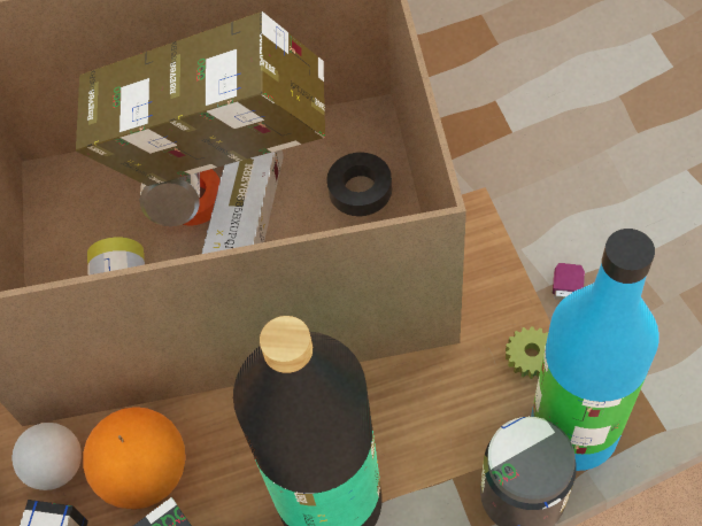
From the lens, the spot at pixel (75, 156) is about one hundred nine centimetres away.
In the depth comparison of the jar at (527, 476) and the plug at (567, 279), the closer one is the jar.
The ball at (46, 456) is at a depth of eighty-seven centimetres.
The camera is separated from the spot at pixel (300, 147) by one hundred seven centimetres.
